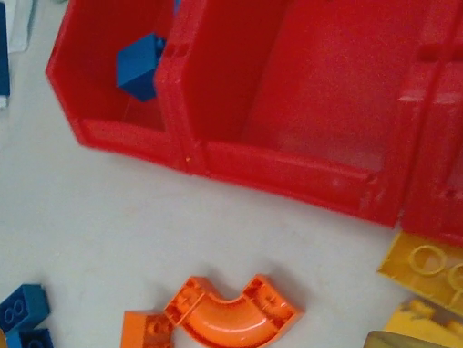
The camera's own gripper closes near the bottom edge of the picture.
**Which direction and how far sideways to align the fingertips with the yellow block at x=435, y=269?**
Right by 11.5 centimeters

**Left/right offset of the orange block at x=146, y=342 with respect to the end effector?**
Left by 2.4 centimeters

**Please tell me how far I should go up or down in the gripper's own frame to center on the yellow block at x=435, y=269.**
Down by 2.1 centimeters

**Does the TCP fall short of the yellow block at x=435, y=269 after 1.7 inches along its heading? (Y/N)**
Y

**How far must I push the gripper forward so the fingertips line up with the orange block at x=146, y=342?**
10.2 centimeters

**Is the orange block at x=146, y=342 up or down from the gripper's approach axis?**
Down

